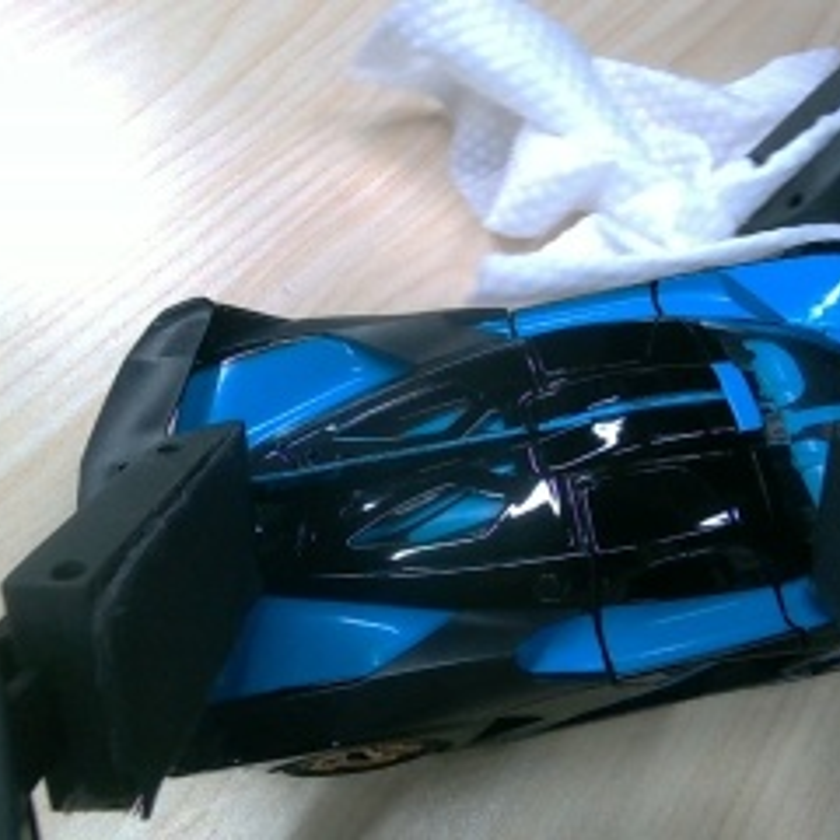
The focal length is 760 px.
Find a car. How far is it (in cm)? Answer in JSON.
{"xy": [537, 470], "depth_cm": 9.8}
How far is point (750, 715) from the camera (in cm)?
11.3
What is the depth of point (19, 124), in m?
0.190
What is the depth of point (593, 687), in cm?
9.4
